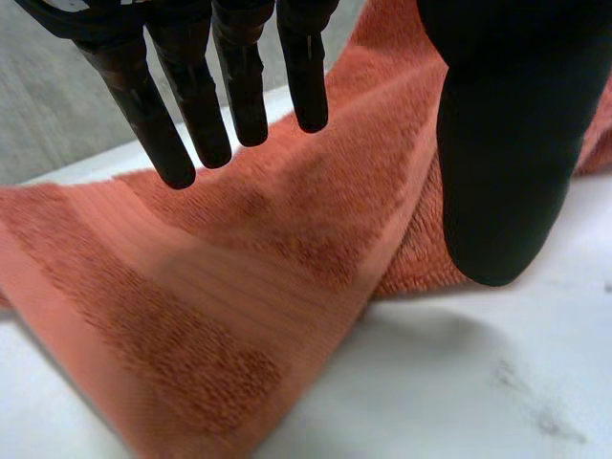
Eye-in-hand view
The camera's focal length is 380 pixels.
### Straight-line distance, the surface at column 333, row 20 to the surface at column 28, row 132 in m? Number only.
0.696

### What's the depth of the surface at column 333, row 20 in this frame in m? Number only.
0.902

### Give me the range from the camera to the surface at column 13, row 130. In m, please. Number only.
0.537

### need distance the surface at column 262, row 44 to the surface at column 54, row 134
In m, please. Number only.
0.439

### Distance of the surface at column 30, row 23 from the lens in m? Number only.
0.527

